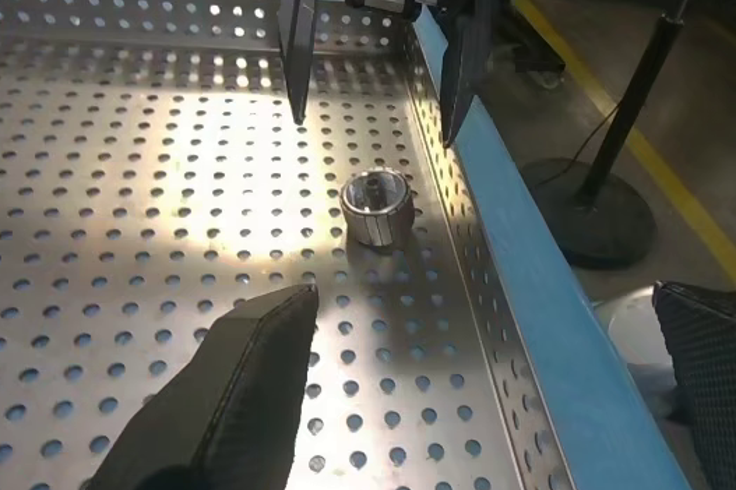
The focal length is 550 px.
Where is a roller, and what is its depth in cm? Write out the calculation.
Pixel: (377, 211)
Edges: (371, 168), (384, 250)
Size in the image = √((384 − 371)² + (250 − 168)²) = 83 px
Physical size ≈ 4.1 cm
Distance = focal length × physical size ÷ size in the image = 550 × 4.1 ÷ 83 = 27.2 cm
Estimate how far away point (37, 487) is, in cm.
18.0
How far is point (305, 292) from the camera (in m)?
0.099
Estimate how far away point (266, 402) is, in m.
0.076
